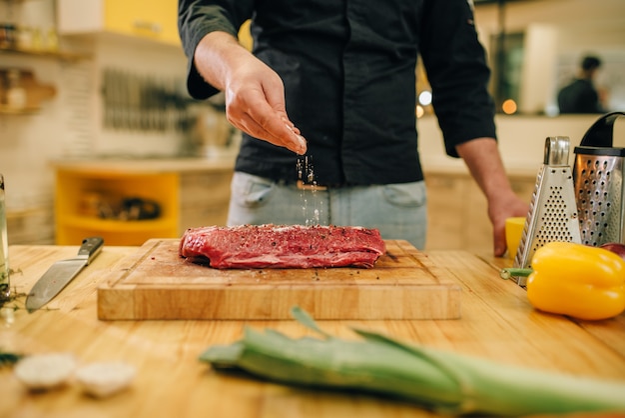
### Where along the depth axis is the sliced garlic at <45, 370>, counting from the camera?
Around 0.824 m.

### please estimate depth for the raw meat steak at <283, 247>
Around 1.110 m.

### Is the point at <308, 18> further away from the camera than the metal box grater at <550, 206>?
Yes.

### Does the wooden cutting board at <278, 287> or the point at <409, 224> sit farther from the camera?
The point at <409, 224>.

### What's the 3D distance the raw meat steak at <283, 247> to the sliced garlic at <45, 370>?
Around 0.371 m.

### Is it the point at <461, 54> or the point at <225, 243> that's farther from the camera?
The point at <461, 54>.

